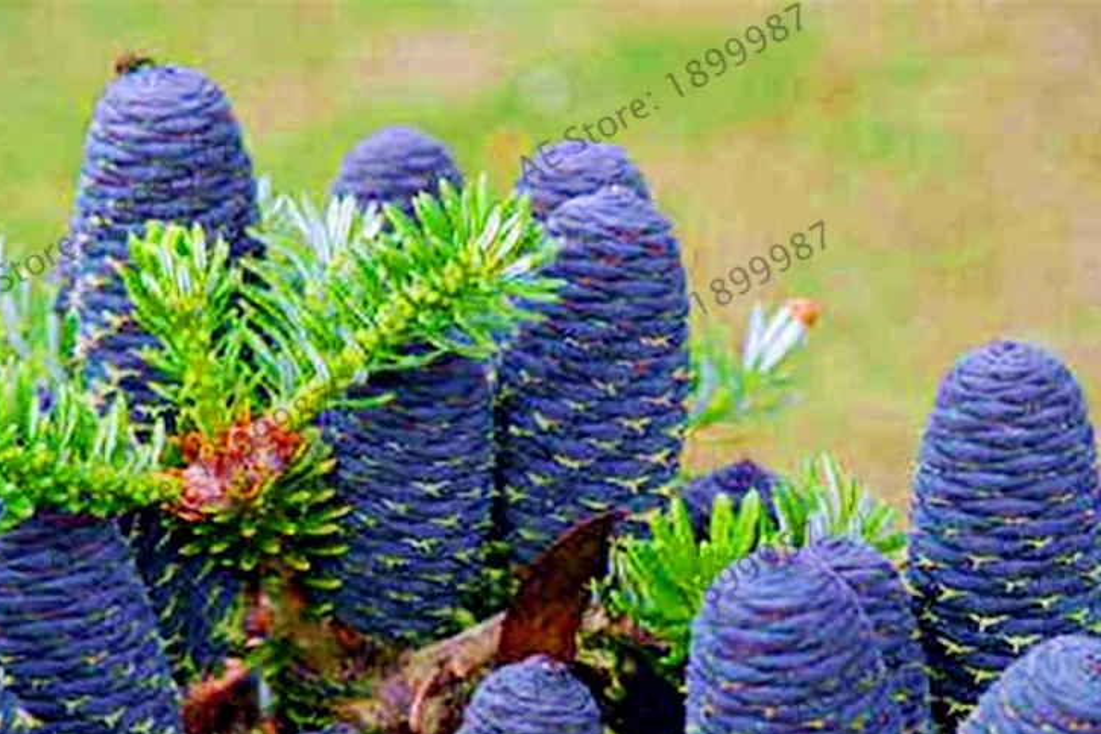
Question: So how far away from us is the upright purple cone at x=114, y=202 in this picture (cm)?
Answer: About 43.2 cm

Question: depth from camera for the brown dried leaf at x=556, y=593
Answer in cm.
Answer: About 40.9 cm

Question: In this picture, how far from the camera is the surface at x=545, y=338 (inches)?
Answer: About 16.9 in

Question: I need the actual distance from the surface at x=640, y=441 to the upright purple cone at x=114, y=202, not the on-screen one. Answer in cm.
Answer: About 7.2 cm

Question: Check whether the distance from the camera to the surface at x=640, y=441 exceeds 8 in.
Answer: Yes

